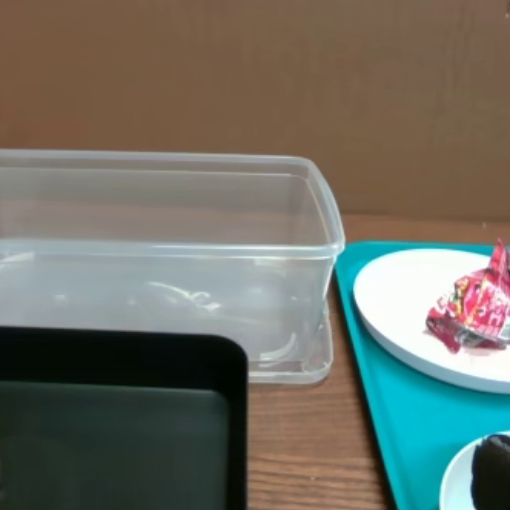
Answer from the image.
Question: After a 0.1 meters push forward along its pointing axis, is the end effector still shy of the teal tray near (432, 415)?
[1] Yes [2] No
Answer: [1] Yes

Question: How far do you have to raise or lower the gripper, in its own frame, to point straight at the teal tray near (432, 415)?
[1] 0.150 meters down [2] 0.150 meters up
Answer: [1] 0.150 meters down

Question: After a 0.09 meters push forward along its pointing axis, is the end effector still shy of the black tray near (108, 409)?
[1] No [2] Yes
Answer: [2] Yes

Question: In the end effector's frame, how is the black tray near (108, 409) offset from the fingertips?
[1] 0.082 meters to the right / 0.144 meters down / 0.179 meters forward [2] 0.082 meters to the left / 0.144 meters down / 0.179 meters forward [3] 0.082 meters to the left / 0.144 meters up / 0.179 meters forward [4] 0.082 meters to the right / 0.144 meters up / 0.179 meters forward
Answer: [2] 0.082 meters to the left / 0.144 meters down / 0.179 meters forward

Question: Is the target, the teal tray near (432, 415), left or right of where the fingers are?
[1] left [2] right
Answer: [2] right

